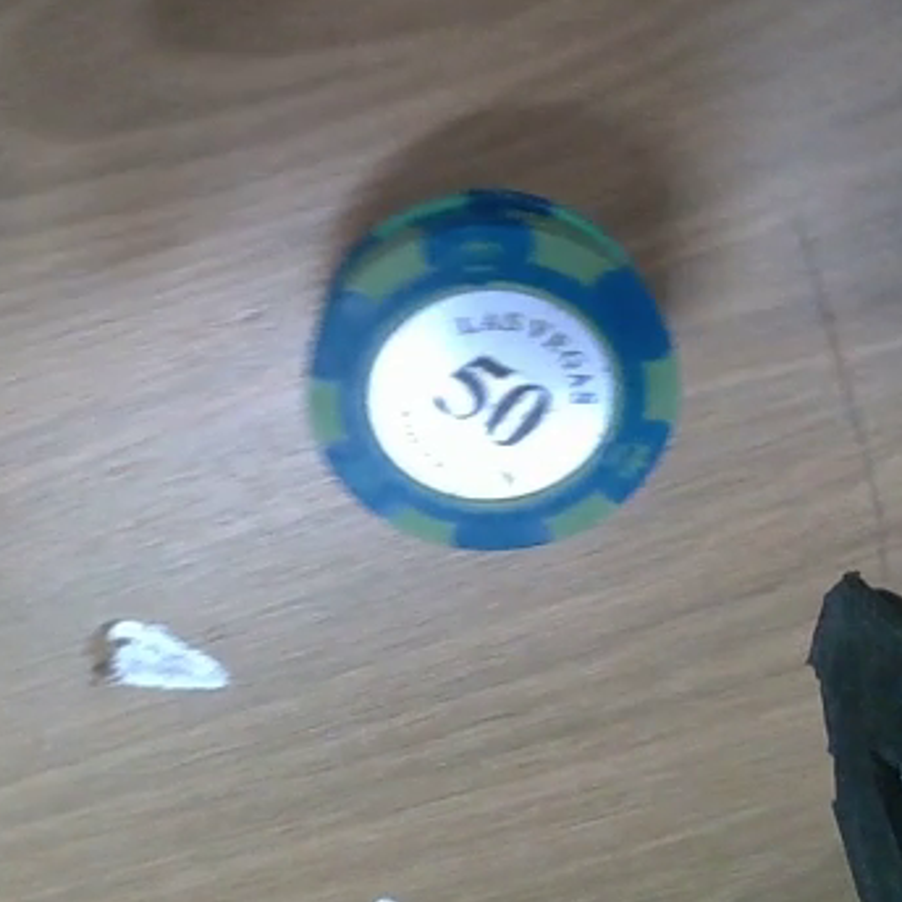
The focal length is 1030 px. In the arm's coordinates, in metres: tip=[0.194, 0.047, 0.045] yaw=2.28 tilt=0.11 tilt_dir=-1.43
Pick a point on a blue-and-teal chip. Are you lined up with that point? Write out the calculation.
Blue-and-teal chip: pixel (494, 376)
Going straight down, the gripper lands at: (389, 512)
Error right in the picture ≈ 0.011 m
Error up in the picture ≈ 0.018 m
Picture right, in the arm's axes = (cos(yaw), sin(yaw)) = (cos(2.28), sin(2.28)) = (-0.651, 0.759)
Picture up, in the arm's axes = (-sin(yaw), cos(yaw)) = (-0.759, -0.651)
Move = error right × picture right + error up × picture up = 0.011 × (-0.651, 0.759) + 0.018 × (-0.759, -0.651) = (-0.021, -0.003) m
Target = tip + move = (0.194, 0.047) + (-0.021, -0.003) = (0.173, 0.044) m
Distance to move = √((-0.021)² + (-0.003)²) = 0.021 m
Lined up (within 0.02 m)? 0.021 ≥ 0.02, so no
